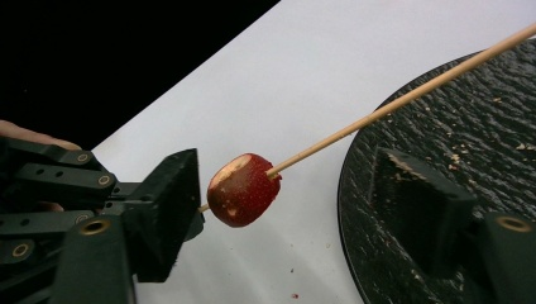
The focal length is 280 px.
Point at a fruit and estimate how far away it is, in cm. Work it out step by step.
Pixel: (243, 191)
Edge pixels: (216, 216), (269, 162)
Size in pixels = √((269 - 216)² + (216 - 162)²) = 76 px
Physical size ≈ 2.9 cm
Depth = focal length · physical size / size in pixels = 280 · 2.9 / 76 = 10.7 cm
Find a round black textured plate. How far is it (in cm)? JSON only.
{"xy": [464, 128], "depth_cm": 16.3}
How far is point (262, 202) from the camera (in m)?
0.102
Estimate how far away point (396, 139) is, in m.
0.173
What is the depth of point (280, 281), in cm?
16.8
